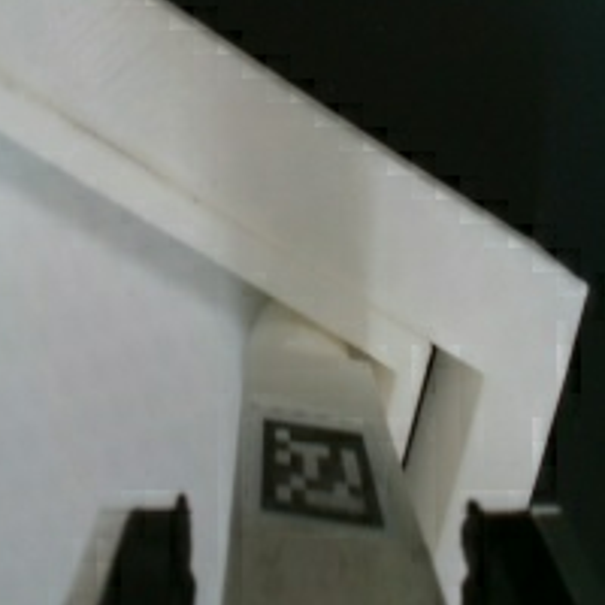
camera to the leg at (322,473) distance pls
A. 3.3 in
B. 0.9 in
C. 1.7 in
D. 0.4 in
A
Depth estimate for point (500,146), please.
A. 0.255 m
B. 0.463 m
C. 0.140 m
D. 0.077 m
C
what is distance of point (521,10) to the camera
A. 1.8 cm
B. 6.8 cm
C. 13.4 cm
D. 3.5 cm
C
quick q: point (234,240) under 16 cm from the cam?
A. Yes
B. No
A
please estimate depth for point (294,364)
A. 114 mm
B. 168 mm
A
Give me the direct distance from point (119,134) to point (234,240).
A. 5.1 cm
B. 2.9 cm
B
